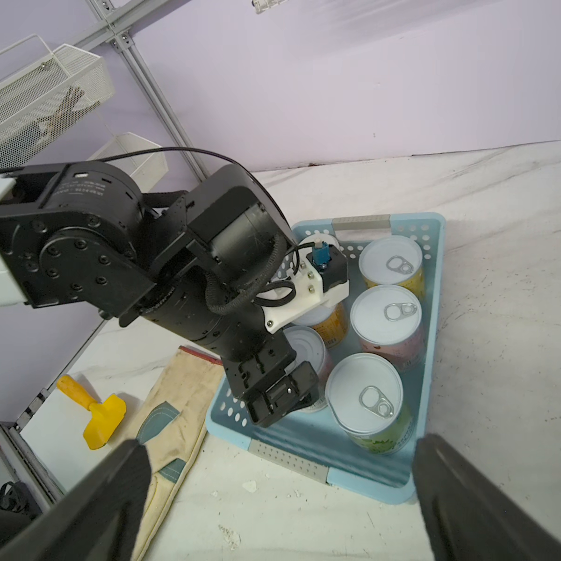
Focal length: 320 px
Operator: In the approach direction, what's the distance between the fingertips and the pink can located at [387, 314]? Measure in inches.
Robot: 9.1
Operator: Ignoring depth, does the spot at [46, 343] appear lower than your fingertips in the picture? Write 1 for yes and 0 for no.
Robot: 0
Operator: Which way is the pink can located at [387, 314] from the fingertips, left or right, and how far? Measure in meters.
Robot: 0.118 right
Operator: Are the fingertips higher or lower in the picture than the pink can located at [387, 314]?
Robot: lower
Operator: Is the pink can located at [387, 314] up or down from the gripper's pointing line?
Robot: down
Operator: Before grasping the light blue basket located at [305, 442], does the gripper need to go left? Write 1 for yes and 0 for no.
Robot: 0
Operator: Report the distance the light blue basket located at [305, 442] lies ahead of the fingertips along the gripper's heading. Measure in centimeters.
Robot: 17.8
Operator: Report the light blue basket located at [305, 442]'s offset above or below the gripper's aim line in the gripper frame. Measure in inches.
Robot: 9.1 down
